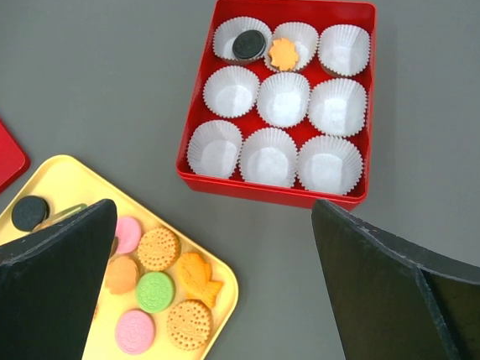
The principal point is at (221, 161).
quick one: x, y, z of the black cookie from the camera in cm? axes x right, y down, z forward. (3.7, -16.1, 44.7)
